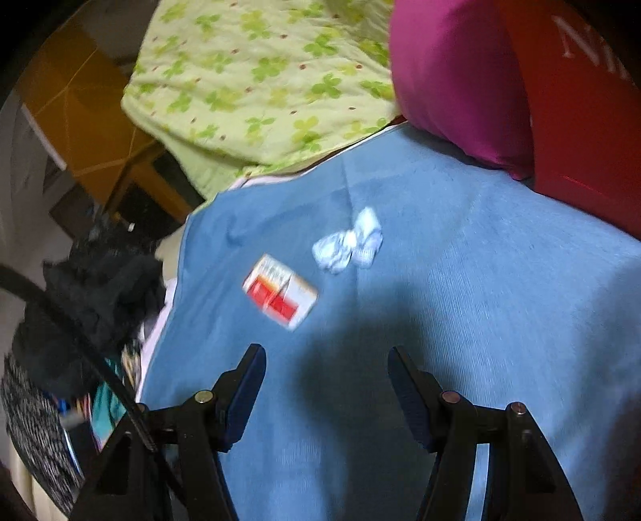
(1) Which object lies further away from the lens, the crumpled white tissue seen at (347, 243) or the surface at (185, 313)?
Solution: the surface at (185, 313)
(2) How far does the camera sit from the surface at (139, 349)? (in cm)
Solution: 55.4 cm
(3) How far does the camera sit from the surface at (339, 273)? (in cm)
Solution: 26.8 cm
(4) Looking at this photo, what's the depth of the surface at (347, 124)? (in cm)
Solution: 58.0 cm
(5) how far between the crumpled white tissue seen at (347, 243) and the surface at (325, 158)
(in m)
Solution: 0.452 m
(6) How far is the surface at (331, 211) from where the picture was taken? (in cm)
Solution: 35.6 cm
